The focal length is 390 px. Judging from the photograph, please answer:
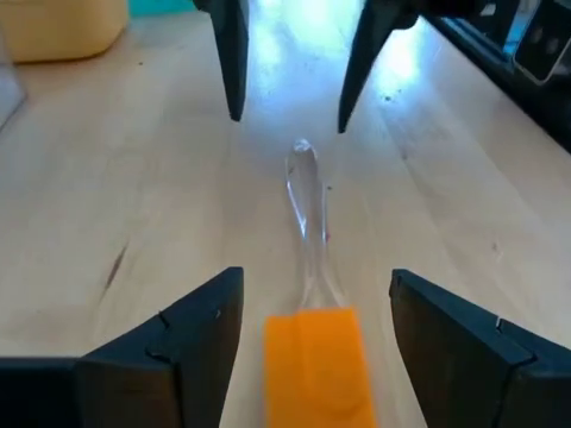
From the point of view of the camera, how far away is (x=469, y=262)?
161 millimetres

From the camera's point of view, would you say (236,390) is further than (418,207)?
No

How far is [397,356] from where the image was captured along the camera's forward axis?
13.0 cm

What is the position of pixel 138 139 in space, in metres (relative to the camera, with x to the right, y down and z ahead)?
(-0.090, -0.046, 0.235)

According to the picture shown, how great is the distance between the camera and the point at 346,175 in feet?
0.68

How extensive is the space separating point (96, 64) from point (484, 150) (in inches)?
12.10

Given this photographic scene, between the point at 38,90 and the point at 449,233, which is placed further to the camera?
the point at 38,90

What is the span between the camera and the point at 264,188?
19.8cm

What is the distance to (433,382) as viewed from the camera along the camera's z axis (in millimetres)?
81

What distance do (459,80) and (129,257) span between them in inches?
10.37

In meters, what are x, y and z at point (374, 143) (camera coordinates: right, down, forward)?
(0.052, -0.042, 0.228)

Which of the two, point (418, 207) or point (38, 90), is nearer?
point (418, 207)

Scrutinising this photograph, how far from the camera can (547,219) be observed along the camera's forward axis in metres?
0.18

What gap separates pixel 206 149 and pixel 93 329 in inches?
4.78

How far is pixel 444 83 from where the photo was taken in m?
0.29

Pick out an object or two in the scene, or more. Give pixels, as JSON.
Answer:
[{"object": "clear handle", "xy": [308, 205]}]

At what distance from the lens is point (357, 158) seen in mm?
217

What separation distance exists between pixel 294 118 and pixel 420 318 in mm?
187
